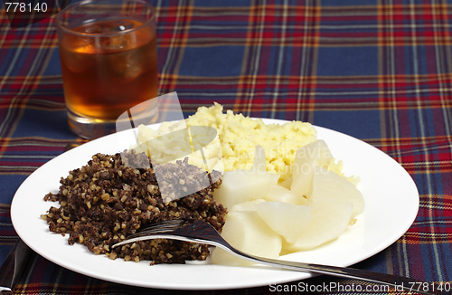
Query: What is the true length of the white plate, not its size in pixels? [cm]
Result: 25.4 centimetres
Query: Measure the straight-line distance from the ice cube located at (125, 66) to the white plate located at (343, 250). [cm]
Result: 28.2 centimetres
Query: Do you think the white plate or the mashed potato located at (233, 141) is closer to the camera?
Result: the white plate
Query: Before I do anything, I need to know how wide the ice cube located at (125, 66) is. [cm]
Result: 2.7 centimetres
